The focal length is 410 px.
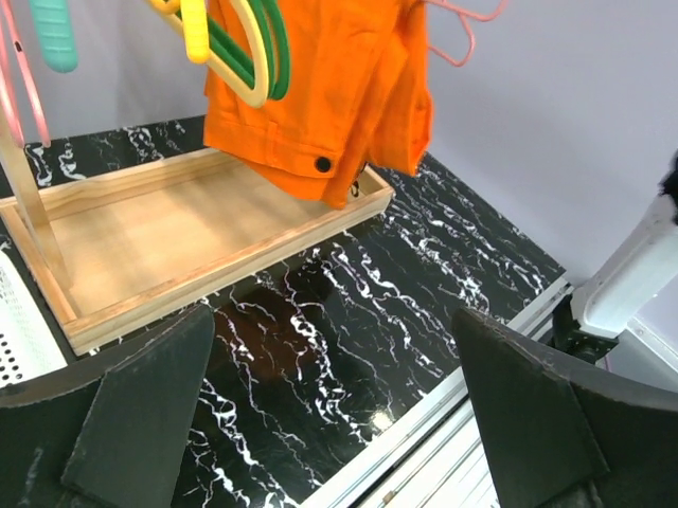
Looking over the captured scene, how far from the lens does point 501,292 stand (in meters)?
0.764

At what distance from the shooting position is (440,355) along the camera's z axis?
635 millimetres

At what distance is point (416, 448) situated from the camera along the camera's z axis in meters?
0.535

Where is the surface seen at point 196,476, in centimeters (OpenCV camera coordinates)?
(-15.6, 23.7, 44.3)

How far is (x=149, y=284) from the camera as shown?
572 mm

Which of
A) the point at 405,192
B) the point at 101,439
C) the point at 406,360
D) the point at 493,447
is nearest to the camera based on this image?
the point at 101,439

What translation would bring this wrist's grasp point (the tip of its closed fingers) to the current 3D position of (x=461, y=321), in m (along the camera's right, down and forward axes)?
(0.043, 0.002, -0.008)

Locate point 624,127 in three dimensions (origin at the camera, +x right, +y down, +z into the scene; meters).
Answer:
(0.496, -0.228, 0.713)

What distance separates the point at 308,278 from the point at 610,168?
0.586 m

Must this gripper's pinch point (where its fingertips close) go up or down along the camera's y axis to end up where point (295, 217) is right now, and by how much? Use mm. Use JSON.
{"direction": "up", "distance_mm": 91}

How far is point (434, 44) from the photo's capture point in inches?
37.34

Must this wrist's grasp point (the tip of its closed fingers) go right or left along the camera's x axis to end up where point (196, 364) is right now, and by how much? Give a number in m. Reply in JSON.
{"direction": "left", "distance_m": 0.043}

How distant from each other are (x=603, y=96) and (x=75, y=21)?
86.6 centimetres

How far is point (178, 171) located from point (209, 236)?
0.434 ft

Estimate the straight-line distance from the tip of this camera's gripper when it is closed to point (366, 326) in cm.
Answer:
49.2

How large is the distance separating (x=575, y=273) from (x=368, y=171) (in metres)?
0.484

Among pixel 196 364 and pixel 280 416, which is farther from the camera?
pixel 280 416

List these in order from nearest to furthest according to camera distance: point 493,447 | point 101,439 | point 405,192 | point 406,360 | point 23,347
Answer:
point 101,439 < point 493,447 < point 23,347 < point 406,360 < point 405,192

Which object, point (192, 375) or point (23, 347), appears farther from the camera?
point (23, 347)

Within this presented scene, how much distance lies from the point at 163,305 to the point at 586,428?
1.771 ft

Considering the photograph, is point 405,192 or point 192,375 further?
point 405,192

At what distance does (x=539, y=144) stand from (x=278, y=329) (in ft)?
2.114

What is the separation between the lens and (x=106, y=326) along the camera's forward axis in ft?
1.592

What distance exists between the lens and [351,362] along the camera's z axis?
1.918 feet

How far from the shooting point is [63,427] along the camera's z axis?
66 millimetres

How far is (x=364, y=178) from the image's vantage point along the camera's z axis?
81.1cm

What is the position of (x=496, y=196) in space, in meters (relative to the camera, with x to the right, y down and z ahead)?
(0.357, -0.141, 0.944)
